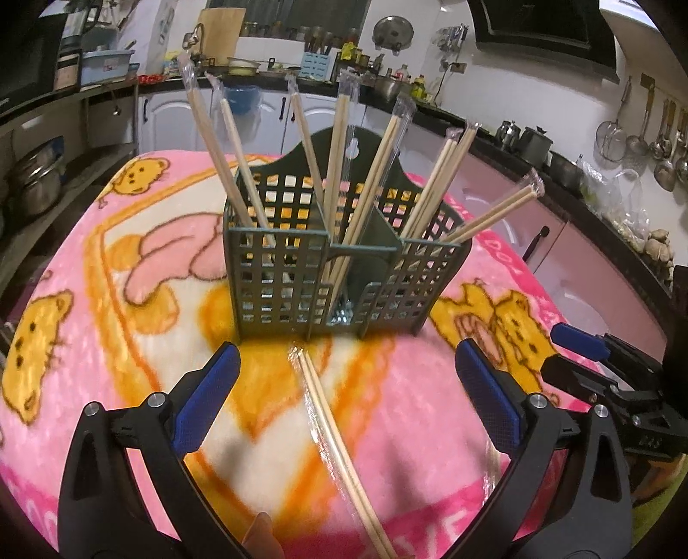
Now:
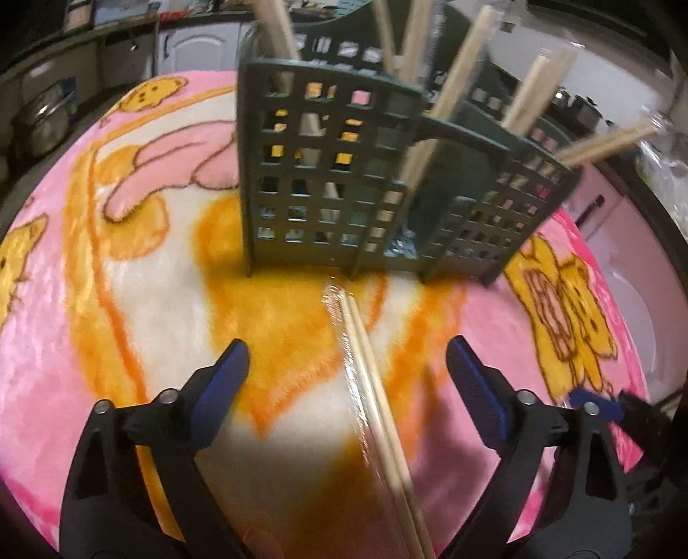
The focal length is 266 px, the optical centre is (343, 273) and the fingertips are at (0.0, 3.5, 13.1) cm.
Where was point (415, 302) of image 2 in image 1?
[353, 354]
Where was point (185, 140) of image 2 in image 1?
[177, 233]
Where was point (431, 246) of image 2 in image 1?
[358, 315]
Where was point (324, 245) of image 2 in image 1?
[286, 322]
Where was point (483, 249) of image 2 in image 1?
[402, 310]
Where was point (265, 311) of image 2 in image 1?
[252, 366]
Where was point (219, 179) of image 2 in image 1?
[210, 271]
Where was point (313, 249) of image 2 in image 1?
[279, 325]
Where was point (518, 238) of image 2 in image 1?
[429, 298]
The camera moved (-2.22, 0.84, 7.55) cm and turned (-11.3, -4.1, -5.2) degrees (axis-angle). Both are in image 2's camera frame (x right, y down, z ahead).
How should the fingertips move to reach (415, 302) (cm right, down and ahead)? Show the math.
Match in image 1: (353, 354)
Lens distortion: small
With the camera's turn undone = (353, 354) rotated by (11.3, 4.1, 5.2) degrees = (367, 301)
Parallax in x = 367 - 415 = -48 px
Pixels from centre = 367 - 343 = 24 px
Depth = (focal length × move right - pixels from centre × move ahead) / parallax = (266 × (-2.22) - 24 × 7.55) / (-48) = (-590.52 - 181.2) / (-48) = -771.72 / (-48) = 16.1 cm
Right of the camera = (x - centre x) × depth / focal length = (415 - 343) × 16.1 / 266 = 4.4 cm
Down from the camera = (y - centre y) × depth / focal length = (302 - 273) × 16.1 / 266 = 1.8 cm
Offset = (right, down, depth) - fingertips = (4.4, 1.8, 16.1) - (0.0, 3.5, 13.1) = (4.4, -1.7, 3.0) cm
Between the fingers? no
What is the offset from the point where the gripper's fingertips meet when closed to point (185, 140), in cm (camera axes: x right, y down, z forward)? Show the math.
Match in image 1: (177, 233)
Lens distortion: too large to triangulate
Depth by eye ≈ 20.4 cm
Right of the camera ≈ -15.7 cm
Down from the camera ≈ -13.2 cm
Offset = (right, down, depth) - fingertips = (-15.7, -13.2, 20.4) - (0.0, 3.5, 13.1) = (-15.7, -16.7, 7.3) cm
Between the fingers? no
